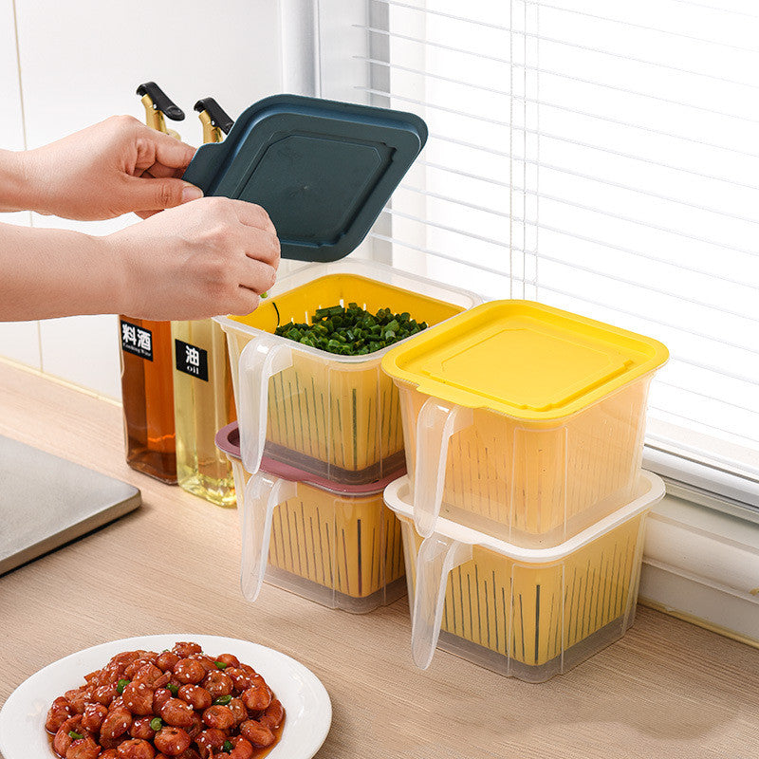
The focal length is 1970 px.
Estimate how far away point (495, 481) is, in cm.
132.1
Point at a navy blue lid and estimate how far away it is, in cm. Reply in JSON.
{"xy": [312, 169], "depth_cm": 138.0}
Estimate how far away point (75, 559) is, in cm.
152.9
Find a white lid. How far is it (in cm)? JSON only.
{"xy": [532, 555], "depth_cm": 131.4}
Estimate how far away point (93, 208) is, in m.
1.419
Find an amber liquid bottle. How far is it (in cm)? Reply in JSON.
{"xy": [151, 355], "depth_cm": 158.6}
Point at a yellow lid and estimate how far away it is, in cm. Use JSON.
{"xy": [522, 360], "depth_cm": 136.4}
